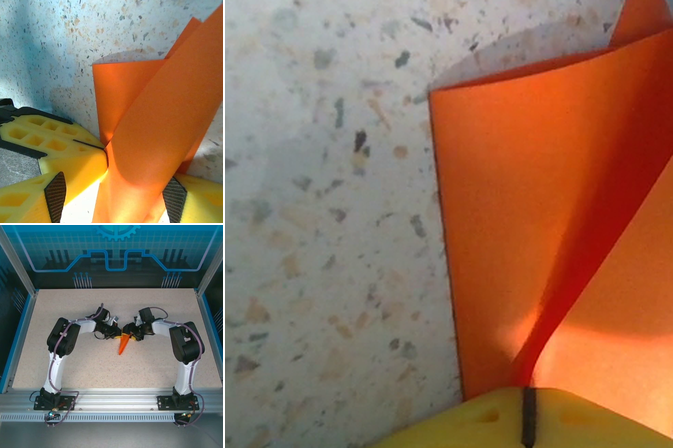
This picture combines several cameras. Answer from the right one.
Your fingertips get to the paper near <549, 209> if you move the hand 0.003 m to the right, 0.036 m up and 0.009 m forward.
